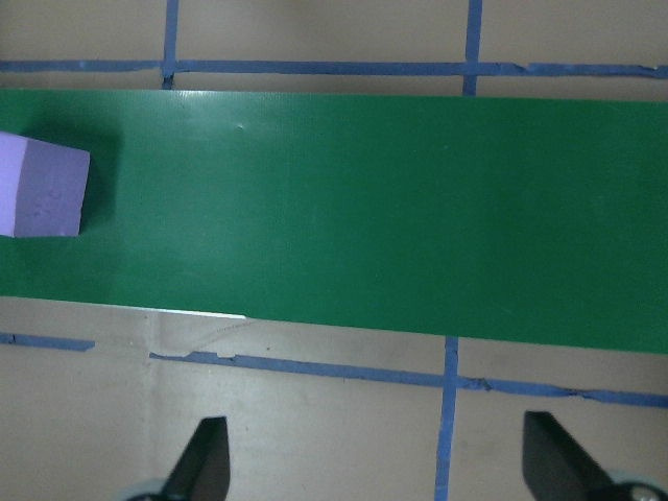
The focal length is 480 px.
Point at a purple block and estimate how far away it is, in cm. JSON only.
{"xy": [43, 174], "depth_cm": 30.2}
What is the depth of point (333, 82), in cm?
38.2
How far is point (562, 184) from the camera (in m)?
0.30
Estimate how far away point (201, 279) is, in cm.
33.3
